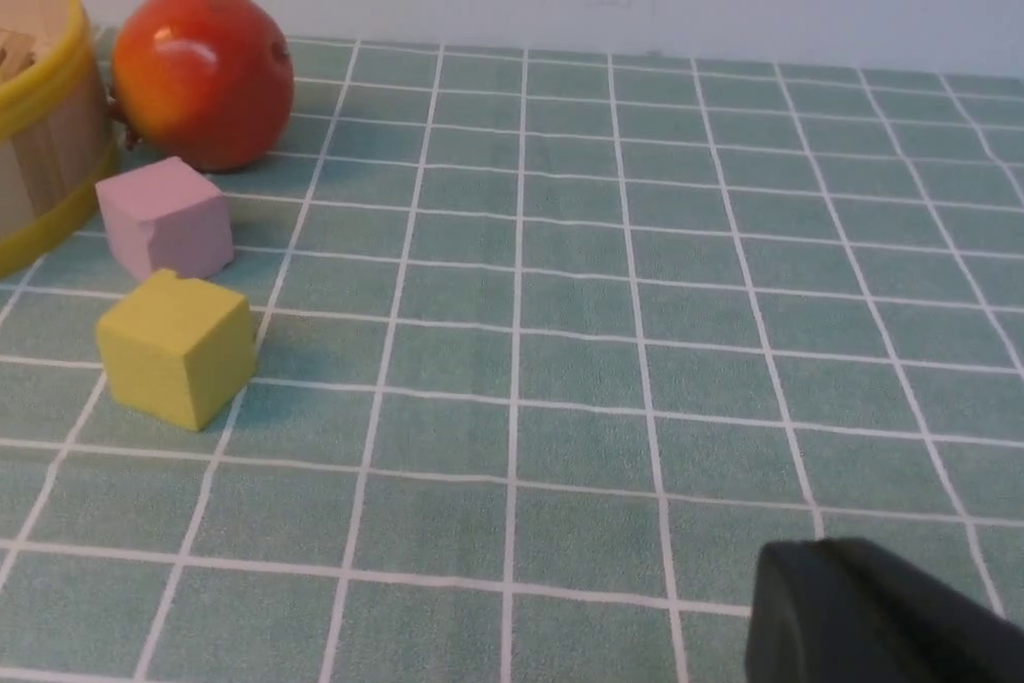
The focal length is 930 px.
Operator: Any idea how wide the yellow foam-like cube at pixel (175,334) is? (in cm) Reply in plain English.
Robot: Looks like 5.3 centimeters.
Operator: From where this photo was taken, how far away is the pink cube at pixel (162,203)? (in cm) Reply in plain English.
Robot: 34.9 centimeters, roughly.
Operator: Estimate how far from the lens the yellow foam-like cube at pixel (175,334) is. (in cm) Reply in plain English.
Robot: I'd say 29.4 centimeters.
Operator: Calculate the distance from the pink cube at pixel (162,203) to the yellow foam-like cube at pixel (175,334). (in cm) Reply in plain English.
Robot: ~7.8 centimeters
